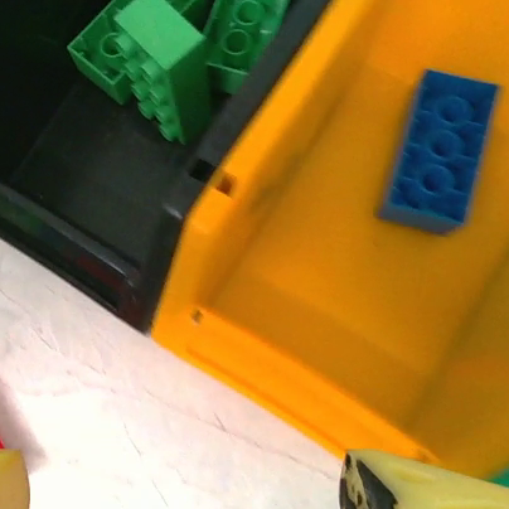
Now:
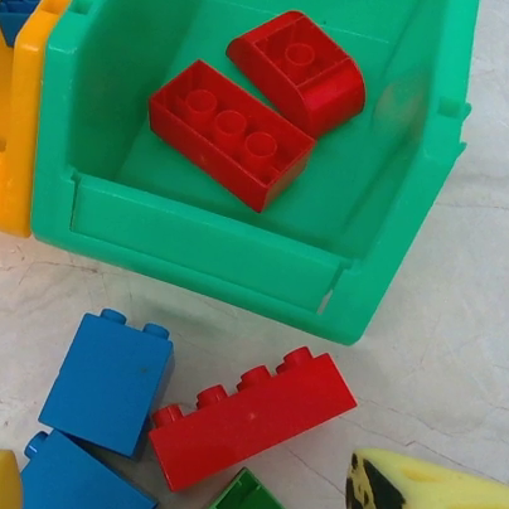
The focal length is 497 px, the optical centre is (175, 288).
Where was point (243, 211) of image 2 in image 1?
out of view
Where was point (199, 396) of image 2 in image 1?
out of view
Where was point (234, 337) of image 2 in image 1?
out of view
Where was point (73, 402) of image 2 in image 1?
out of view
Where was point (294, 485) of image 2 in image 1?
out of view
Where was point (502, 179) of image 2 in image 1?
out of view
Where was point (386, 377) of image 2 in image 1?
out of view
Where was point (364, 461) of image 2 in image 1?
on the gripper
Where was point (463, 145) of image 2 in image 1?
out of view
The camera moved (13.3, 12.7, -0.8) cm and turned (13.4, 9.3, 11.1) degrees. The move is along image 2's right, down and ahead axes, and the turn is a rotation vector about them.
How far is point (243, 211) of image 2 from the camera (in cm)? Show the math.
In image 1: out of view, so can't triangulate
Depth by eye: about 21.0 cm
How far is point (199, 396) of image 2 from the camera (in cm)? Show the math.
In image 1: out of view, so can't triangulate
Depth by eye: about 16.0 cm
